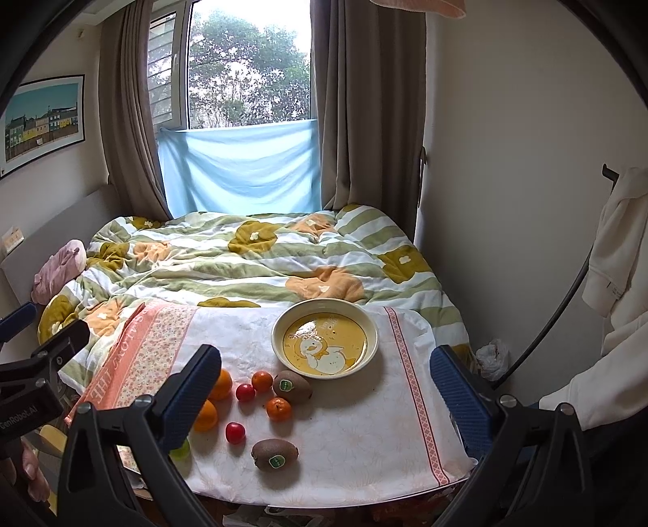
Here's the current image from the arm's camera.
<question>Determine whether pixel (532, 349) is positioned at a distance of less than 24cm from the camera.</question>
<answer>no</answer>
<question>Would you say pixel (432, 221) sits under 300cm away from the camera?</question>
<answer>yes</answer>
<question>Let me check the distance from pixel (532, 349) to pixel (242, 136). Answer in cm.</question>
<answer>177cm</answer>
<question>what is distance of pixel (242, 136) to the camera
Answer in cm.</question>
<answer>137cm</answer>
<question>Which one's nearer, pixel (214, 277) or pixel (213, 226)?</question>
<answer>pixel (214, 277)</answer>
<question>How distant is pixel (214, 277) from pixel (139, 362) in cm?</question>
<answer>59cm</answer>
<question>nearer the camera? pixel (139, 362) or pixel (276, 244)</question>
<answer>pixel (139, 362)</answer>
